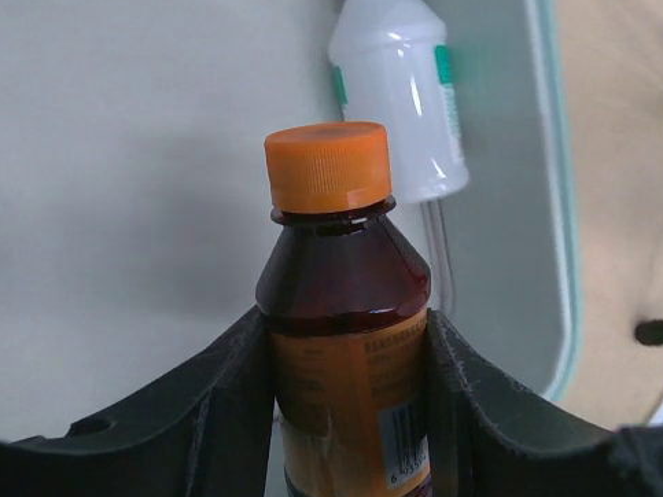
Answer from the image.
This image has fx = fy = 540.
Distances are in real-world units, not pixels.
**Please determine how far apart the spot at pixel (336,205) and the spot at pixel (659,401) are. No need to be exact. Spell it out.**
fifteen inches

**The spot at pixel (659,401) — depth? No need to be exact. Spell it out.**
fifteen inches

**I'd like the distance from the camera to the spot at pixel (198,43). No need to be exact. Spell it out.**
eight inches

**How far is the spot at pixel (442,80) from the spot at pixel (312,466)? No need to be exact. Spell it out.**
five inches

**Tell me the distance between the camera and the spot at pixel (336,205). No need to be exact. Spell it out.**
five inches

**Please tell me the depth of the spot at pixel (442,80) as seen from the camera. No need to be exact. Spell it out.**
seven inches

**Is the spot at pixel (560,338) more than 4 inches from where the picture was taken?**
yes

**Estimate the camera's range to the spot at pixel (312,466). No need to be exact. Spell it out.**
five inches

